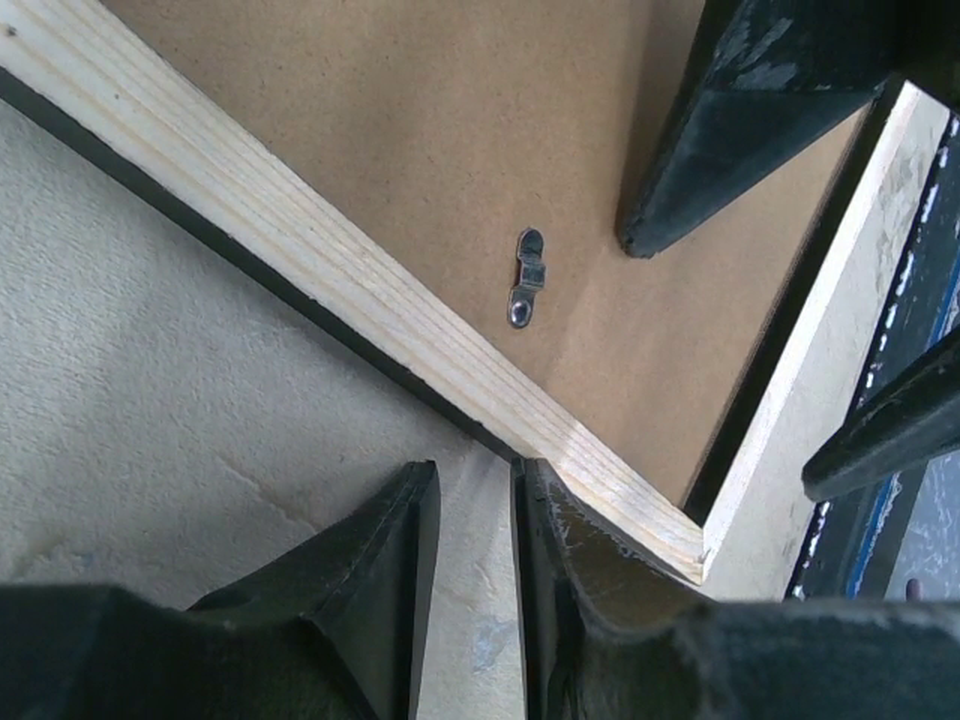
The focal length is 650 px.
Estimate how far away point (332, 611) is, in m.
0.07
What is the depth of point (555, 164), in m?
0.15
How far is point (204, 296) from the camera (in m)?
0.12
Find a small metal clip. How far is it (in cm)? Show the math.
Location: (527, 279)
Endpoints: (521, 328), (536, 230)
Span in the image = √((536 − 521)² + (328 − 230)²) = 99 px
Physical span ≈ 2.3 cm
Distance = focal length × physical span ÷ span in the image = 650 × 2.3 ÷ 99 = 15.1 cm
